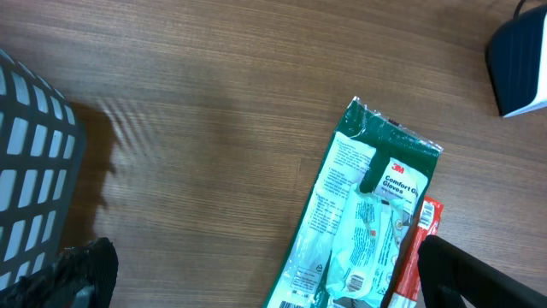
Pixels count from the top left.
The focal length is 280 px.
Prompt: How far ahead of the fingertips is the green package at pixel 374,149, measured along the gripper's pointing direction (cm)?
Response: 22.5

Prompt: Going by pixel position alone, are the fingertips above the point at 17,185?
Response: no

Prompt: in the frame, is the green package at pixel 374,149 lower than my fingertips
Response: no

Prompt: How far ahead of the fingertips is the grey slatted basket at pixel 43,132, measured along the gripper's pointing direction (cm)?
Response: 12.0

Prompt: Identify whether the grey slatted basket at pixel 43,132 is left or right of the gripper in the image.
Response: left

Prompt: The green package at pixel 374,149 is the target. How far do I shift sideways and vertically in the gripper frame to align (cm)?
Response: 11.9 to the right / 6.6 down

